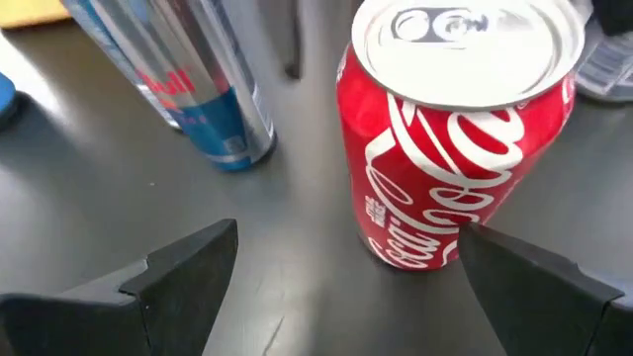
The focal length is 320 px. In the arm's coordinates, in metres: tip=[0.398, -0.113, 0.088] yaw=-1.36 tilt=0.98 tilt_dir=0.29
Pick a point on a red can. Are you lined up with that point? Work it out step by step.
Red can: at (450, 129)
Where the gripper would land if lowered vertically: (356, 297)
Offset right in the picture ≈ 0.026 m
Offset up in the picture ≈ 0.005 m
Picture right, in the arm's axes = (cos(yaw), sin(yaw)) = (cos(-1.36), sin(-1.36)) = (0.209, -0.978)
Picture up, in the arm's axes = (-sin(yaw), cos(yaw)) = (0.978, 0.209)
Move = offset right × picture right + offset up × picture up = 0.026 × (0.209, -0.978) + 0.005 × (0.978, 0.209) = (0.010, -0.024) m
New position = tip + move = (0.398, -0.113) + (0.010, -0.024) = (0.408, -0.137) m
Distance to move = √(0.010² + (-0.024)²) = 0.026 m
Lined up (within 0.02 m)? 0.026 ≥ 0.02, so no
